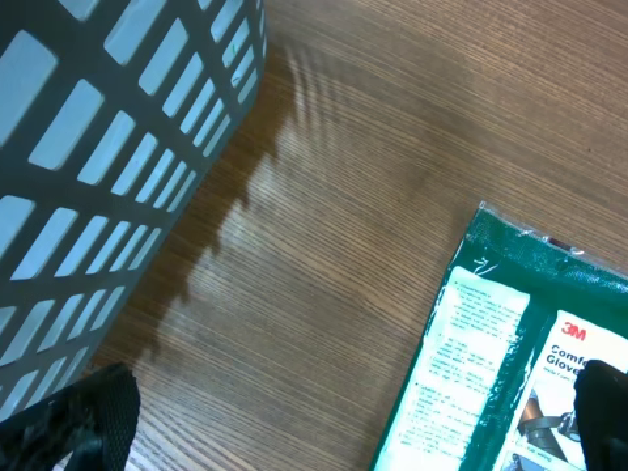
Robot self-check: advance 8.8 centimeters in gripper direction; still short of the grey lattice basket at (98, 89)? No
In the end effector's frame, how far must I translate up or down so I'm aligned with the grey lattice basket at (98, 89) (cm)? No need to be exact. 6 up
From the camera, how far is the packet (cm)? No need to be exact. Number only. 27
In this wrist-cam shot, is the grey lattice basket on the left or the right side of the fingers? left
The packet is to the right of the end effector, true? Yes
